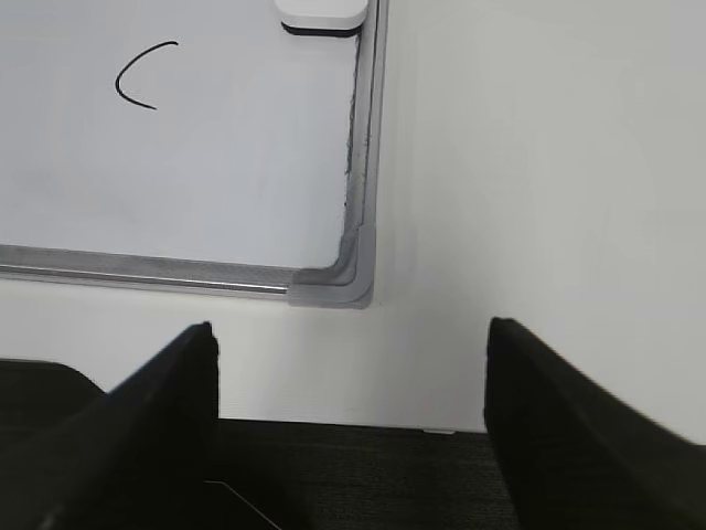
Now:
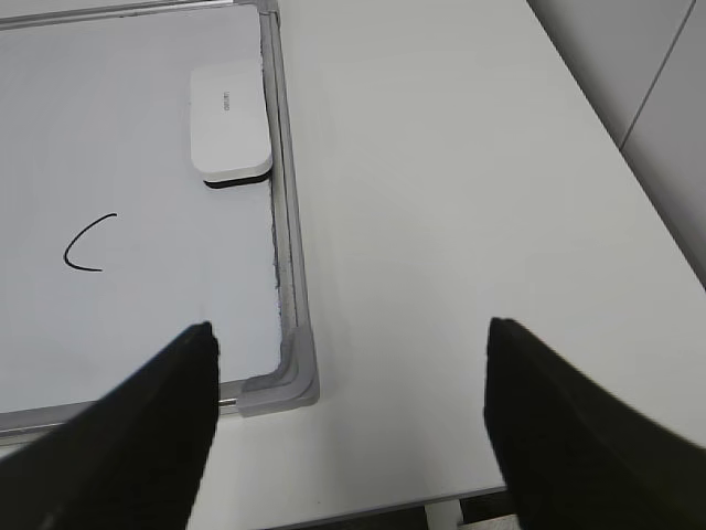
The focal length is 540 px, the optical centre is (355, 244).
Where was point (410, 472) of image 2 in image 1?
[453, 401]
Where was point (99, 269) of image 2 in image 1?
[153, 107]
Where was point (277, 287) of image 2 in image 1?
[347, 173]
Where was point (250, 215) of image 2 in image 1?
[329, 78]
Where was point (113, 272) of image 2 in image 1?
[168, 114]
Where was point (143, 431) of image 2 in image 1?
on the gripper
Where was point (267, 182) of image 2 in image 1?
[354, 39]
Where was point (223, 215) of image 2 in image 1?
[297, 71]
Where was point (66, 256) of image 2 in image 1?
[118, 84]
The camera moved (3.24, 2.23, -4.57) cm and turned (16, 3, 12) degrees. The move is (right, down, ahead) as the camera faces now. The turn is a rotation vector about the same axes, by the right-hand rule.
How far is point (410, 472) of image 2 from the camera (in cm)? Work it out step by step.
Same point in image 1: (453, 401)
Lens distortion: small
With the camera's turn undone = (453, 401) rotated by (-16, -3, -12) degrees = (486, 555)
Disparity in y = 555 - 472 = 83 px
Pixels from centre = 555 - 244 = 311 px
Depth = (focal length * move down - pixels from centre * move ahead) / disparity = (540 * 2.23 - 311 * (-4.57)) / 83 = (1204.2 - (-1421.27)) / 83 = 2625.47 / 83 = 31.6 cm
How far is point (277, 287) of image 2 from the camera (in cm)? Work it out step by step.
Same point in image 1: (347, 173)
Lens distortion: small
With the camera's turn undone = (347, 173) rotated by (-16, -3, -12) degrees = (320, 330)
Disparity in x = 320 - 277 = 43 px
Pixels from centre = 320 - 355 = -35 px
Depth = (focal length * move right - pixels from centre * move ahead) / disparity = (540 * 3.24 - (-35) * (-4.57)) / 43 = (1749.6 - 159.95) / 43 = 1589.65 / 43 = 37.0 cm
